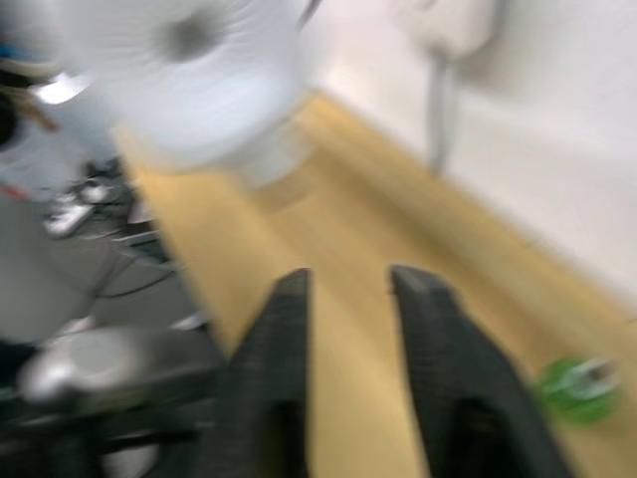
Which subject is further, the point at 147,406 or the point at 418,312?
the point at 147,406

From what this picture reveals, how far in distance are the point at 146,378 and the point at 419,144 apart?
39.6 cm

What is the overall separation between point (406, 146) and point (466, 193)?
0.310 feet

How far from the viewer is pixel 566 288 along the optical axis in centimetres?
33.4

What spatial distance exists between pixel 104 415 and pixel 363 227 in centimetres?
34.1

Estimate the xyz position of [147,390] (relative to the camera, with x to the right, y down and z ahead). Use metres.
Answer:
(-0.189, 0.166, 0.420)

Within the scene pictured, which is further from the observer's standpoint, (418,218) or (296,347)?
(418,218)

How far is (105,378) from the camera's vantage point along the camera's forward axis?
39.0cm

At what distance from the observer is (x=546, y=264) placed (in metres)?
0.350

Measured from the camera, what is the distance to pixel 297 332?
7.2 cm

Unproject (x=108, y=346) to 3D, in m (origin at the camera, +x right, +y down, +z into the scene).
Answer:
(-0.228, 0.116, 0.414)

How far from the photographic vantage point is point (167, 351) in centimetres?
44.6

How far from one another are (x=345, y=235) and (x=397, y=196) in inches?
2.83

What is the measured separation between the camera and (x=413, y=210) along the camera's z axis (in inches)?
16.26

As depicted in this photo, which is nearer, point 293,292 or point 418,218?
point 293,292

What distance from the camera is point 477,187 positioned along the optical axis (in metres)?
0.404

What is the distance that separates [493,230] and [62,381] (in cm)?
44.8

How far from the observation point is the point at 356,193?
44.5 centimetres

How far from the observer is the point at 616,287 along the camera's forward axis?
1.070 feet

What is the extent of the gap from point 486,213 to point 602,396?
7.21 inches

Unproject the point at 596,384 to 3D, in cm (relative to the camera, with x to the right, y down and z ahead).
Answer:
(19.6, 10.5, 27.6)
